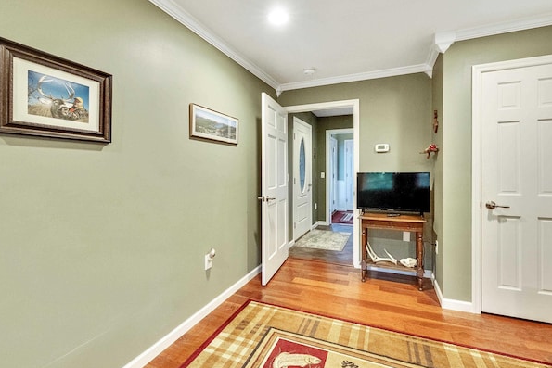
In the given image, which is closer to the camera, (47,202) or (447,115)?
(47,202)

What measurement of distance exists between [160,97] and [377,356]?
2.28 meters

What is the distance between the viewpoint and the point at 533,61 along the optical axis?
6.66 feet

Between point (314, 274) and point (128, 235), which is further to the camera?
point (314, 274)

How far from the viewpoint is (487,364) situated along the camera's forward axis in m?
1.66

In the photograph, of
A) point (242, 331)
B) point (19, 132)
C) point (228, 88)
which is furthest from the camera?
point (228, 88)

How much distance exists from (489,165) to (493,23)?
1.13 meters

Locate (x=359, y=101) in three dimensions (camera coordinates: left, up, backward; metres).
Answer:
(-1.05, 1.04, -3.24)

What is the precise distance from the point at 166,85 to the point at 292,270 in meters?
2.50

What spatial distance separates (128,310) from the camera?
1557 mm

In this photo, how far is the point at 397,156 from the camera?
122 inches

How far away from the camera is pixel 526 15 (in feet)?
6.43

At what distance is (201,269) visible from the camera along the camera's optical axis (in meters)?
2.17

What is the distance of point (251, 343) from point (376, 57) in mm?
2885

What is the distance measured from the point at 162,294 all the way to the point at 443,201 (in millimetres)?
2430

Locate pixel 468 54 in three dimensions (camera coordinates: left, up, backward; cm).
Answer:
(-165, 111, -221)

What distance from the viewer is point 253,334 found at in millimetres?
1966

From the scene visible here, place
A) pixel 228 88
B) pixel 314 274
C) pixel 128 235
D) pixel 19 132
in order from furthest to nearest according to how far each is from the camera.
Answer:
pixel 314 274 > pixel 228 88 > pixel 128 235 > pixel 19 132

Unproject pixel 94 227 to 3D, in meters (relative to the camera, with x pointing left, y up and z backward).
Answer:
(0.97, -0.23, -1.37)

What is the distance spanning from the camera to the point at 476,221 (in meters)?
2.22

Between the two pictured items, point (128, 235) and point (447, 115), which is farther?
point (447, 115)

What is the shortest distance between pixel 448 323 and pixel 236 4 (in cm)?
296

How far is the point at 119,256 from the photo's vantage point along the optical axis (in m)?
1.50
